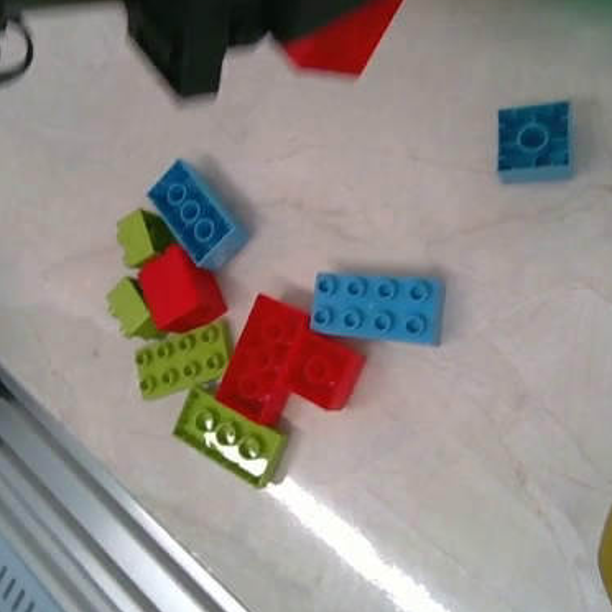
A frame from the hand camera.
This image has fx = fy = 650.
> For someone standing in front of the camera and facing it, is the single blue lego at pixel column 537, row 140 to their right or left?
left
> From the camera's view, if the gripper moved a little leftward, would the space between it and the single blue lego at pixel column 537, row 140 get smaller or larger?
larger
